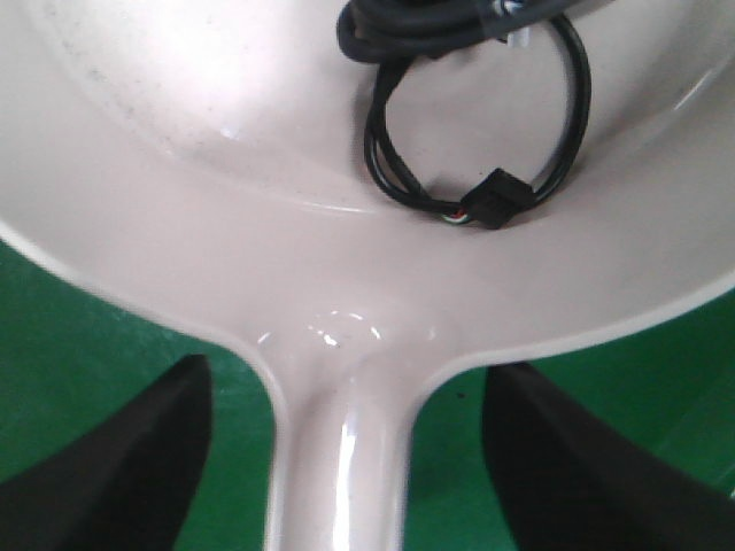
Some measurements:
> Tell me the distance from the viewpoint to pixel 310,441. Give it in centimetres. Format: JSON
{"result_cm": 10.3}
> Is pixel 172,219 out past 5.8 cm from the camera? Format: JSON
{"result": true}
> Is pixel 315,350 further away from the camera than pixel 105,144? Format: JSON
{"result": false}
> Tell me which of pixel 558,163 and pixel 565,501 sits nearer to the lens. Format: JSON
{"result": "pixel 565,501"}
